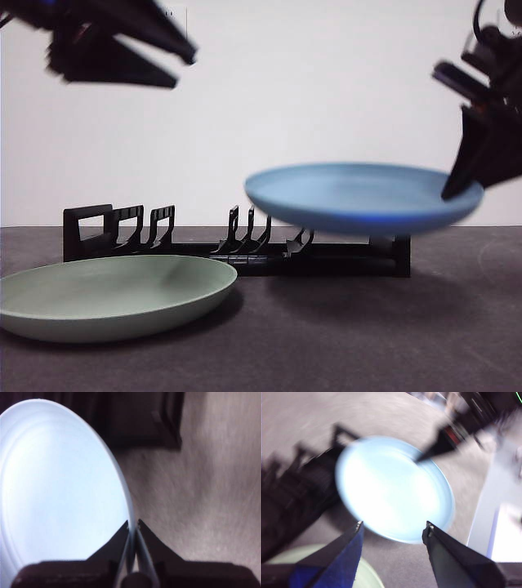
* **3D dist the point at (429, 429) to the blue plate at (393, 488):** 43 centimeters
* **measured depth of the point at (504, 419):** 29 centimeters
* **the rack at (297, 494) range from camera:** 28 centimeters
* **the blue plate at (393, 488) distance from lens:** 35 centimeters
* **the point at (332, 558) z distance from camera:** 8 centimeters
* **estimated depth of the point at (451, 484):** 50 centimeters
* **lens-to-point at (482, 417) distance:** 30 centimeters
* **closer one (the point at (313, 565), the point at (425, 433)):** the point at (313, 565)
